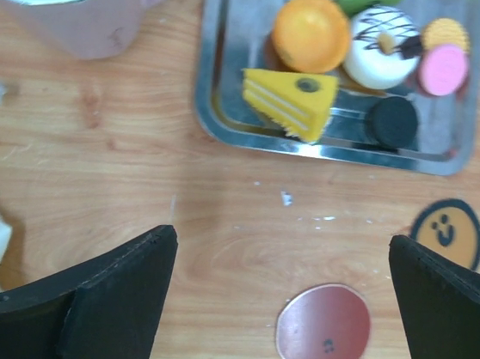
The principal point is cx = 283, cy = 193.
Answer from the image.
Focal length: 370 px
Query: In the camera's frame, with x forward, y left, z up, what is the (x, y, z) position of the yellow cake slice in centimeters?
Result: (27.2, -0.6, 7.2)
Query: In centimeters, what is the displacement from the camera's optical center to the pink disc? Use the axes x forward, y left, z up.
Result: (33.4, -14.4, 11.4)
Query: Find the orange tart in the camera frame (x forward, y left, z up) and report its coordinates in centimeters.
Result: (29.0, -2.1, 12.7)
